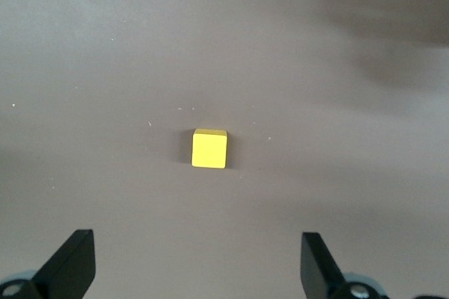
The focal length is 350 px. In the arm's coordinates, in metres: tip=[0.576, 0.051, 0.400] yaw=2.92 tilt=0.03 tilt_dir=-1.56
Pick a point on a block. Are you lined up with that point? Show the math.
Block: pixel (210, 149)
Going straight down, the gripper lands at: (217, 127)
Error right in the picture ≈ -0.008 m
Error up in the picture ≈ -0.026 m
Picture right, in the arm's axes = (cos(yaw), sin(yaw)) = (cos(2.92), sin(2.92)) = (-0.976, 0.220)
Picture up, in the arm's axes = (-sin(yaw), cos(yaw)) = (-0.220, -0.976)
Move = error right · picture right + error up · picture up = -0.008 · (-0.976, 0.220) + (-0.026) · (-0.220, -0.976) = (0.014, 0.024) m
Goal = tip + move = (0.576, 0.051) + (0.014, 0.024) = (0.590, 0.075) m
Distance to move = √(0.014² + 0.024²) = 0.028 m
Lined up (within 0.02 m)? 0.028 ≥ 0.02, so no
